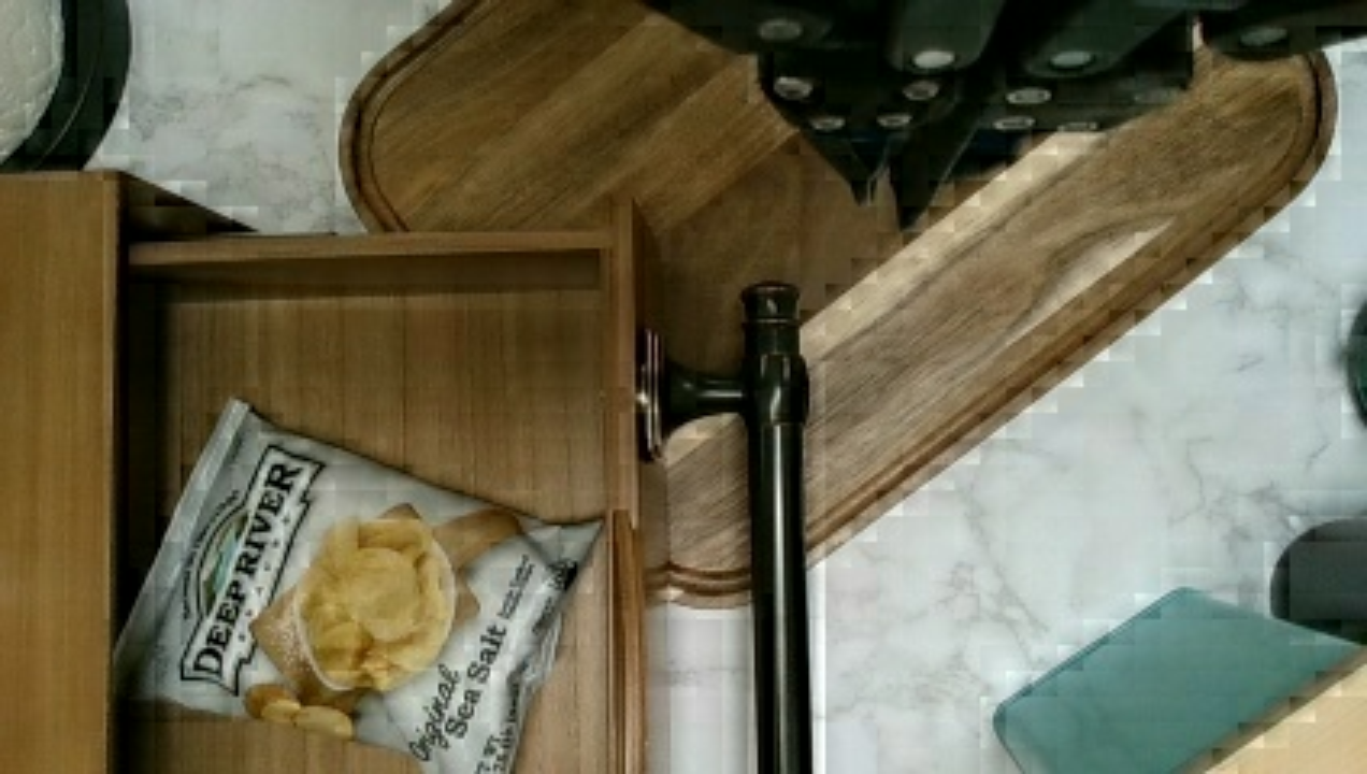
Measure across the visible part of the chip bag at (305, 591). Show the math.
True span ≈ 17.6 cm
Edges: (164, 544), (546, 673)
Span in pixels = √((546 − 164)² + (673 − 544)²) = 403 px
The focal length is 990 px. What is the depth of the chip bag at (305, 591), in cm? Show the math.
Distance = focal length × true span ÷ span in pixels = 990 × 17.6 ÷ 403 = 43.2 cm
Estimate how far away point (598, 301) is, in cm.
44.5
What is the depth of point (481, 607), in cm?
39.6
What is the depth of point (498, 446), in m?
0.441
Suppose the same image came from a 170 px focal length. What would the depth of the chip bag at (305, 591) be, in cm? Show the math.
Distance = focal length × true span ÷ span in pixels = 170 × 17.6 ÷ 403 = 7.4 cm
